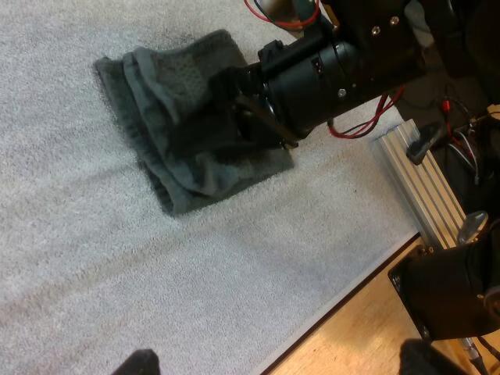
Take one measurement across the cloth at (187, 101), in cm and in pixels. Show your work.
True size ≈ 14.3 cm
Edge pixels: (163, 51), (231, 195)
Apparent size = sqrt((231 - 163)^2 + (195 - 51)^2) = 159 px
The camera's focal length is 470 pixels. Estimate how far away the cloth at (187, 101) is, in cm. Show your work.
Distance from the camera = focal length * true size / apparent size = 470 * 14.3 / 159 = 42.3 cm
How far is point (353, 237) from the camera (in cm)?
51.6
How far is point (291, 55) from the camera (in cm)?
31.5
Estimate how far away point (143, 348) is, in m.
0.35
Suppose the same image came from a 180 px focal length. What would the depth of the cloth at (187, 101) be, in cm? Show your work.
Distance from the camera = focal length * true size / apparent size = 180 * 14.3 / 159 = 16.2 cm
